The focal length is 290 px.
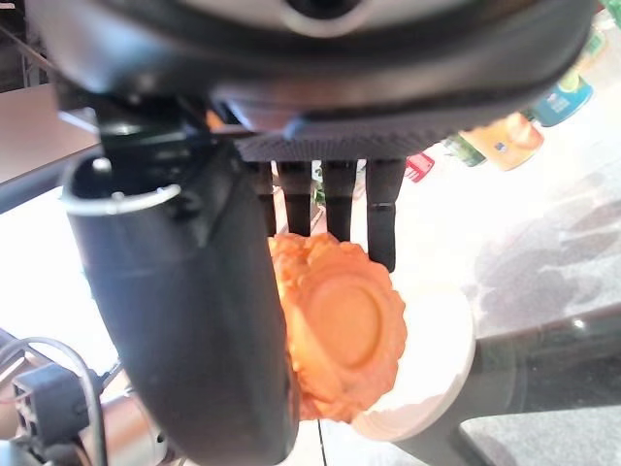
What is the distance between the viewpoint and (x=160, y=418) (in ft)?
0.238

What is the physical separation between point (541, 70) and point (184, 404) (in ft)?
0.322

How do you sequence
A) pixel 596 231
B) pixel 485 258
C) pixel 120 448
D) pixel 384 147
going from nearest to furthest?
pixel 384 147
pixel 120 448
pixel 596 231
pixel 485 258

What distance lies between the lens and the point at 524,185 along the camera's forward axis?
1.220 feet

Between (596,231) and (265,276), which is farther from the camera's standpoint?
(596,231)

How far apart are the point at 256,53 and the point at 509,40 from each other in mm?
38

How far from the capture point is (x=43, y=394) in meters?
0.169

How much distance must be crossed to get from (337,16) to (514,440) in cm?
29.4

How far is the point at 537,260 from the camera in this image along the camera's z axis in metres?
0.306

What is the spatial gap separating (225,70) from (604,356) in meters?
0.211

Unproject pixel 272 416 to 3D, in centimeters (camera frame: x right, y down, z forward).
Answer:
(-1.0, 5.0, 8.4)

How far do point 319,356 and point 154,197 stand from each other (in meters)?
0.084

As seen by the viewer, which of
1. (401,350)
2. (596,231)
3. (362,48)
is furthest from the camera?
(596,231)

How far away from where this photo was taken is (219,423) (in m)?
0.076

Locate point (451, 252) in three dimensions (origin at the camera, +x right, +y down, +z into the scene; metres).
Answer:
(0.200, 0.013, 0.407)

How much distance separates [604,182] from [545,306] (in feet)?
0.458

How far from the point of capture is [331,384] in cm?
11.0

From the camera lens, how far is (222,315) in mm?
62

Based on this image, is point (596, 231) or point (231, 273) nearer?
point (231, 273)

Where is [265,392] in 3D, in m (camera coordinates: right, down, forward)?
(-0.011, 0.040, 0.080)

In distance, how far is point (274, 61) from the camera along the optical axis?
4.4 centimetres

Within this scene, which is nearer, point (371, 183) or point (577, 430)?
point (371, 183)

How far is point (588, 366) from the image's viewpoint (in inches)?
5.96
